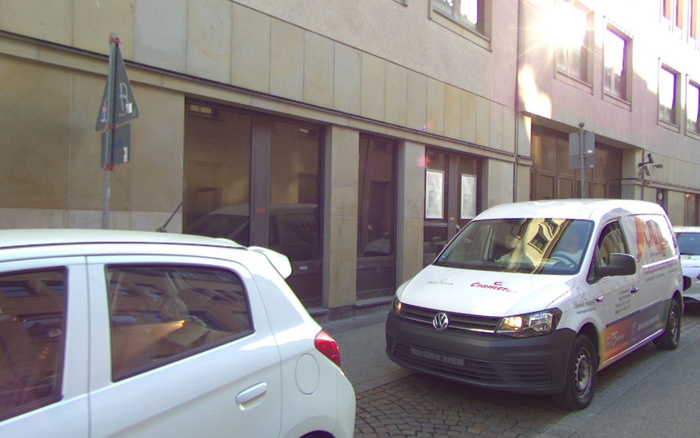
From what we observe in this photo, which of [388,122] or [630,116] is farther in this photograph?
[630,116]

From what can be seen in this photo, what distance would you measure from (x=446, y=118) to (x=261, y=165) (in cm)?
440

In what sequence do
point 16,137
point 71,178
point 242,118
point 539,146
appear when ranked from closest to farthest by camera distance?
point 16,137 → point 71,178 → point 242,118 → point 539,146

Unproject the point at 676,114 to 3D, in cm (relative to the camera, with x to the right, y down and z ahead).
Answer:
(1215, -377, 2054)

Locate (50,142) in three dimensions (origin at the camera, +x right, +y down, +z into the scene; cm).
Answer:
(-274, -68, 433)

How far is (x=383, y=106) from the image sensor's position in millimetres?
8076

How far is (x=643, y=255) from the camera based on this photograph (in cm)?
583

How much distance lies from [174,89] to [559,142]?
38.9 feet

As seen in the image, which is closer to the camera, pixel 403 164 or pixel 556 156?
pixel 403 164

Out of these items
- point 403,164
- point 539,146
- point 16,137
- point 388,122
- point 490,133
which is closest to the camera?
point 16,137

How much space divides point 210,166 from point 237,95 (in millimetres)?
889

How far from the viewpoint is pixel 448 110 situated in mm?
9626

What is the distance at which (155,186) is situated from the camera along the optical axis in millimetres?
5157

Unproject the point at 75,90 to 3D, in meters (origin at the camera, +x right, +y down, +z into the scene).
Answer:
(-2.60, -1.17, 4.51)

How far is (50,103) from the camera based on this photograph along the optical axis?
14.3ft

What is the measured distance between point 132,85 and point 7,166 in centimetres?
143

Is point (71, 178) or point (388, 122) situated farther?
point (388, 122)

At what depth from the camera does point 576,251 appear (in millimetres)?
5748

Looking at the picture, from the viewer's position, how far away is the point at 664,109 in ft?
62.3

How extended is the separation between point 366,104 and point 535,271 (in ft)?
13.0

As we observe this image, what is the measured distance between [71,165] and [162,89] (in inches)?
49.9

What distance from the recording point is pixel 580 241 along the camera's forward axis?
18.8 ft

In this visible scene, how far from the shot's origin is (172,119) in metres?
5.27
